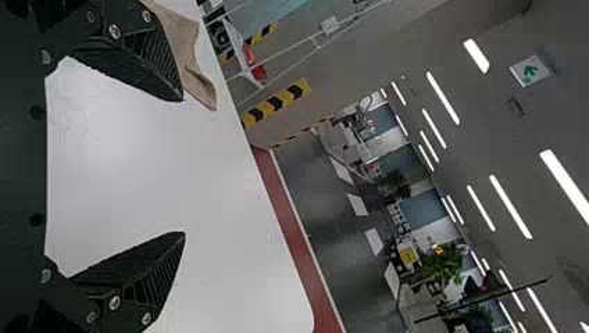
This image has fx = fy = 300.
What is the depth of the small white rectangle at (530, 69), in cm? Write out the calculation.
Actual size ~ 21.2 cm
Opposite edges: (525, 60), (536, 81)
Apparent size = sqrt((536 - 525)**2 + (81 - 60)**2) = 24 px
Depth = focal length * actual size / apparent size = 300 * 21.2 / 24 = 265.0 cm
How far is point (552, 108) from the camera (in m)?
2.923
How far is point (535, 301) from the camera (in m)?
6.796
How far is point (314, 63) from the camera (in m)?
2.356
